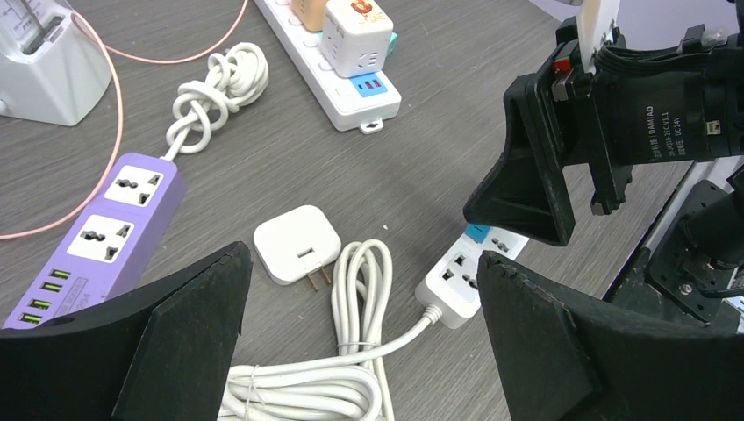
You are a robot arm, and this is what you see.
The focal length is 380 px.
The separation between the fingertips and the white adapter plug at [296, 239] measures 18.3 centimeters.
The side offset from the fingertips to the purple power strip works out to 19.3 centimeters left.
